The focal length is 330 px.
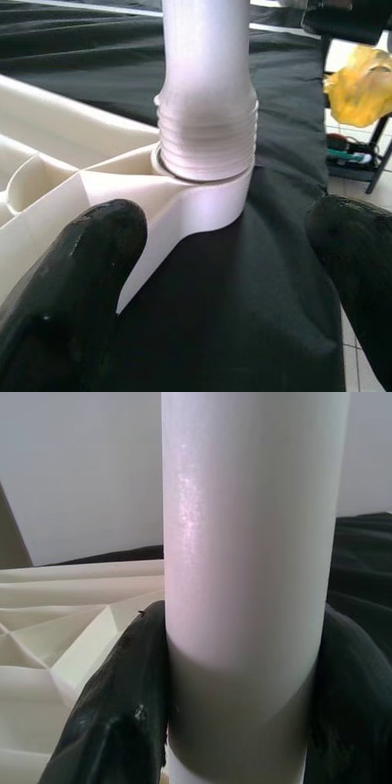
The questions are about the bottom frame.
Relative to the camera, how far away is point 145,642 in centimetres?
6.8

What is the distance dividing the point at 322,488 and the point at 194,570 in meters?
0.028

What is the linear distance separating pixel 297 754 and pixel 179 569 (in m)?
0.049

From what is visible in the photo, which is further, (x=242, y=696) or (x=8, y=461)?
(x=8, y=461)

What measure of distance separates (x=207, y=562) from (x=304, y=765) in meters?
0.053

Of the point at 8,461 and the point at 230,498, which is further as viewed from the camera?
the point at 8,461

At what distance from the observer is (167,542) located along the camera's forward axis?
6.9 cm

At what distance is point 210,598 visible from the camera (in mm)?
62

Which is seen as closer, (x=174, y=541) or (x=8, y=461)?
(x=174, y=541)

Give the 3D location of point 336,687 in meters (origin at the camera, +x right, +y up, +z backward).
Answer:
(0.026, -0.019, -0.061)

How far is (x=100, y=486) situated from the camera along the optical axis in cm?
56.2

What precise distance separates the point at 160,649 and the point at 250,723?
0.078ft

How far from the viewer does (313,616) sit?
64 mm

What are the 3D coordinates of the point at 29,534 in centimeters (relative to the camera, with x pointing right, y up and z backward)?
(-30.5, 9.8, -60.9)

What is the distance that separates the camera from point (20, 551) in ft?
2.045

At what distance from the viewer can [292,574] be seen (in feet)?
0.197

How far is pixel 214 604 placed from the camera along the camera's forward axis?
6.2cm

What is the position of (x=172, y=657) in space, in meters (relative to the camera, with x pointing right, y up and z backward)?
(-0.005, -0.015, -0.072)

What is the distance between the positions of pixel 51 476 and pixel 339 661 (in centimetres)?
60.6

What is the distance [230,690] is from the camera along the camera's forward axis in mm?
65

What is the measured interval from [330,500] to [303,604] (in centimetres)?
2.0
